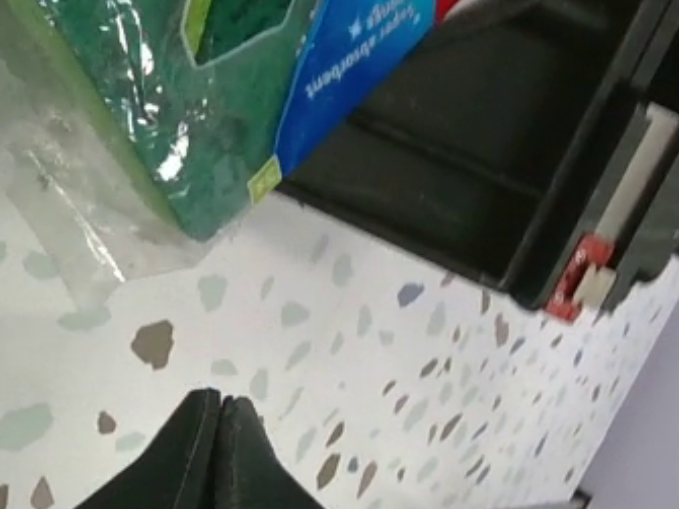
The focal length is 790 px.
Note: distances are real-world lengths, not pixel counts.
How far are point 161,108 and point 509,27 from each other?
0.292ft

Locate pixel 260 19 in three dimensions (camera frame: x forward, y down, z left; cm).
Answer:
(13.7, -4.1, 1.4)

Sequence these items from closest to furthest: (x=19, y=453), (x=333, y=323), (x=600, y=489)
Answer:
(x=19, y=453) < (x=333, y=323) < (x=600, y=489)

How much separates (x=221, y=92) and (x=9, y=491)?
0.470 feet

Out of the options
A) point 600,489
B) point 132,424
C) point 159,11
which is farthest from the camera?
point 600,489

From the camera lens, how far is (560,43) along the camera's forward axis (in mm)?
182

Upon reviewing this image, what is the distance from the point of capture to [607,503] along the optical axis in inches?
29.77

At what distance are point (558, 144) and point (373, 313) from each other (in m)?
0.162

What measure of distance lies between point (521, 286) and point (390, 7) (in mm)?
67

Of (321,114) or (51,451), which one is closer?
(321,114)

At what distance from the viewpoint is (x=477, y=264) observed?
0.614 ft

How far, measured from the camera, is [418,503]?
0.455 metres

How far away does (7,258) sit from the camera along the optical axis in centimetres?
18.6

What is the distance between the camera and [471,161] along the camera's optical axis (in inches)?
7.29

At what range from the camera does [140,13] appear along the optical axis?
0.120 meters

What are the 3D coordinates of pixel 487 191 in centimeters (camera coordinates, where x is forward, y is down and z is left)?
(19.0, -1.5, -3.4)

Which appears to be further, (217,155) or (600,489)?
(600,489)

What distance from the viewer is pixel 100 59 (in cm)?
11.9

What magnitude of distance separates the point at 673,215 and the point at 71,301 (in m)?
0.147

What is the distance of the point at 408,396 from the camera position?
0.388 m

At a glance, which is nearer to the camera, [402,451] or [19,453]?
[19,453]

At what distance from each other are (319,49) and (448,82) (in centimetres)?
4.3

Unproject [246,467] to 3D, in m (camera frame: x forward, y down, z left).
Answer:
(0.104, 0.028, 0.013)
